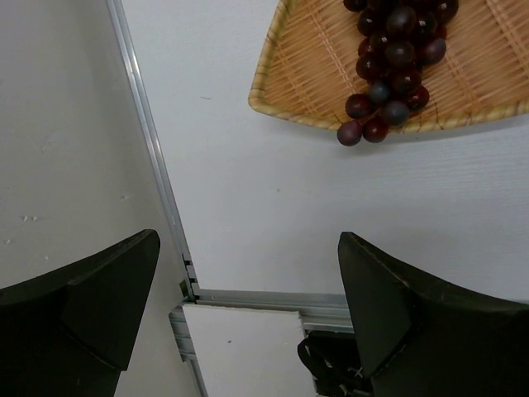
<question>How far does the wicker fruit bowl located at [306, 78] sit to either side of the jaws, in mm?</question>
<answer>48 millimetres right</answer>
<question>In the direction the gripper is pointing, how far off is the wicker fruit bowl, in mm?</question>
<answer>193 millimetres</answer>
